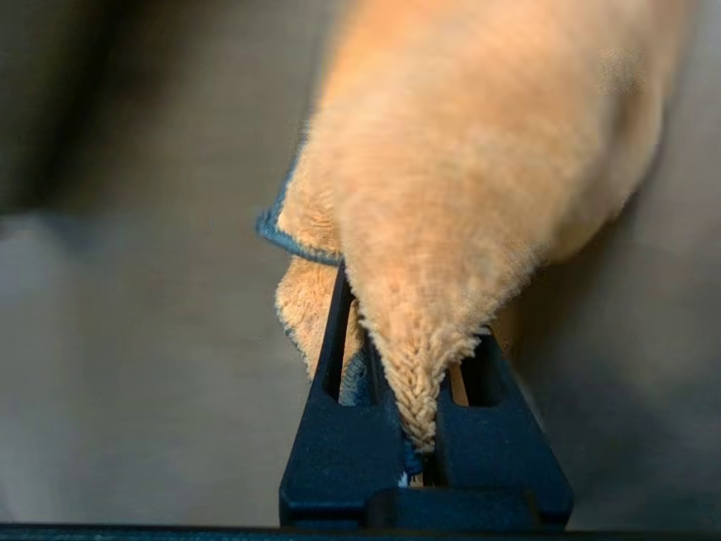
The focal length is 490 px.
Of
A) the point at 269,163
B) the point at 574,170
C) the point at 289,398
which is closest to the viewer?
the point at 574,170

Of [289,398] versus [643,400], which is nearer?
[643,400]

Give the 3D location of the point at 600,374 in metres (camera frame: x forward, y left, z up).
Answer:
(0.135, -0.068, -0.030)

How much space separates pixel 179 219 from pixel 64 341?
230 mm

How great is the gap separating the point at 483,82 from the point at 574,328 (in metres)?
0.08

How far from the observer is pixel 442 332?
3.40 inches

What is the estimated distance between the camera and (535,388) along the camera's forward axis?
0.15 m

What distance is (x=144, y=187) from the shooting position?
0.25m

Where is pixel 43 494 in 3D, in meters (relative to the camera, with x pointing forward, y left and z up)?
(0.589, 0.393, -0.278)

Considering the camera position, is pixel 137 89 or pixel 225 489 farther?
pixel 225 489

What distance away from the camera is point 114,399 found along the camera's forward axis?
357 mm

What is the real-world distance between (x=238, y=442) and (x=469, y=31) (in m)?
0.24

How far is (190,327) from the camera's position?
0.26 metres

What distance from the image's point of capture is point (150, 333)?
11.45 inches

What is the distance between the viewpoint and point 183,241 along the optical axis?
24.1 cm

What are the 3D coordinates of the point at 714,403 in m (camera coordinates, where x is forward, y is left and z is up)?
(0.120, -0.089, -0.034)

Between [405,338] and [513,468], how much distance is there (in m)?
0.03

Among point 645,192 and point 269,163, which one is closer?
point 645,192

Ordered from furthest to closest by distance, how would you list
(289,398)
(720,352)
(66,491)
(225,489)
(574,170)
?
(66,491), (225,489), (289,398), (720,352), (574,170)

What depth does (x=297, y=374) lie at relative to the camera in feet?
0.72

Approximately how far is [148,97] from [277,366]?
0.459 ft

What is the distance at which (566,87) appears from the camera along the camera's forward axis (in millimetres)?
91

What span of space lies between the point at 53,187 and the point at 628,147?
0.34 m
